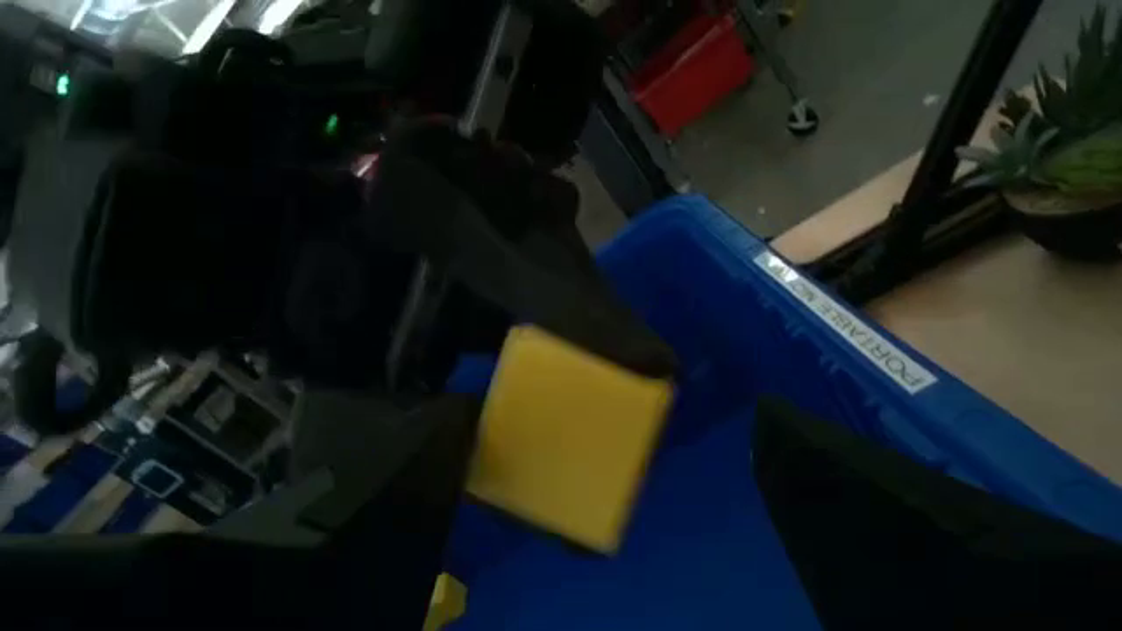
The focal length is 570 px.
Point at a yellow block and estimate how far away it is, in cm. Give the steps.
Position in the image: (574, 412)
Opposite edges: (532, 522), (594, 356)
Apparent size = sqrt((594 - 532)^2 + (522 - 356)^2) = 177 px
Physical size: about 3.5 cm
Distance = focal length * physical size / apparent size = 570 * 3.5 / 177 = 11.3 cm
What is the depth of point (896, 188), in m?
0.608
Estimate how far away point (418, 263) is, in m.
0.160
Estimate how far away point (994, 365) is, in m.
0.400
